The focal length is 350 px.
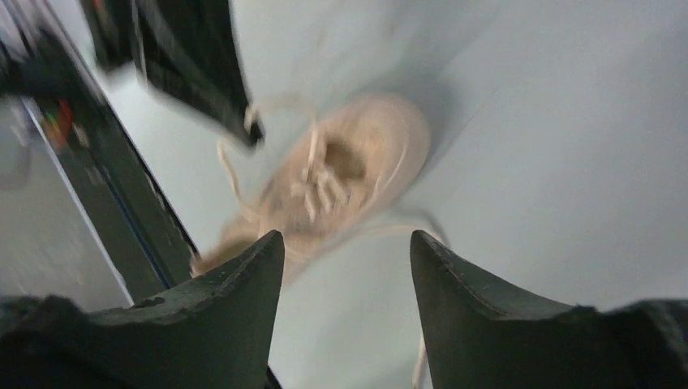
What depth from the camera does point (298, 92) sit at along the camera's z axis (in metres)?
0.365

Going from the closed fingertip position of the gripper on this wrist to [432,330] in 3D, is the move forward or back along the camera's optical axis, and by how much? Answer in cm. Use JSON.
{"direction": "back", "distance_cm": 3.9}

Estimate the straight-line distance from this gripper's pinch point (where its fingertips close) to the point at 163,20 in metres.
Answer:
0.139

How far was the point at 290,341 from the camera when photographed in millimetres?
375

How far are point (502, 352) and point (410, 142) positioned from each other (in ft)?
0.750

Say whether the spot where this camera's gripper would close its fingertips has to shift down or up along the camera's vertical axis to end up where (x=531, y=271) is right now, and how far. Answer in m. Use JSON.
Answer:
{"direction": "down", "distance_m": 0.047}

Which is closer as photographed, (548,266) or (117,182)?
(548,266)

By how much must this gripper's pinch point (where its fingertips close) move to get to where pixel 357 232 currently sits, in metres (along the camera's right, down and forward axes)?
(0.011, 0.020, 0.196)

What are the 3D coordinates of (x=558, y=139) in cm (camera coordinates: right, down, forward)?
(17.3, -4.5, 28.3)

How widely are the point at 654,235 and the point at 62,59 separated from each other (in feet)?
2.343

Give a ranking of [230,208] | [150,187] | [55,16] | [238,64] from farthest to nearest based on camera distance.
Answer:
[55,16]
[150,187]
[230,208]
[238,64]

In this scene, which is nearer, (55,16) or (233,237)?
(233,237)

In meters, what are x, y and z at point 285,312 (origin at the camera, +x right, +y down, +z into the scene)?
(-0.067, 0.127, 0.377)

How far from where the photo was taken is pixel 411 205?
32.7 centimetres

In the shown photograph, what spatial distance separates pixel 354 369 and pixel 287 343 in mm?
78

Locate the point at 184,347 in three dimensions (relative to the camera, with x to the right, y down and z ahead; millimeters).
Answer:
(-28, 26, 60)

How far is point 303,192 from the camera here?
0.300 m

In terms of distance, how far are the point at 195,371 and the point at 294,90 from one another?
335mm

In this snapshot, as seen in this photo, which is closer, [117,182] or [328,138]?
[328,138]

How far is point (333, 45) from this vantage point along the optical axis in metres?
0.351

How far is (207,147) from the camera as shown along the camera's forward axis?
40.9 centimetres

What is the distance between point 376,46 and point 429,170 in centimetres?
13.0

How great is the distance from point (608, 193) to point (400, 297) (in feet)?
0.635

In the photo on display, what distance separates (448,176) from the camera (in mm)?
315

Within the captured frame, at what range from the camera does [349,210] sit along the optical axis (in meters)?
0.301

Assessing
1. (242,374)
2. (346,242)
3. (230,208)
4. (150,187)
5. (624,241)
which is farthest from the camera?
(150,187)

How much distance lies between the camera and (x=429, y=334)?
11.4 cm
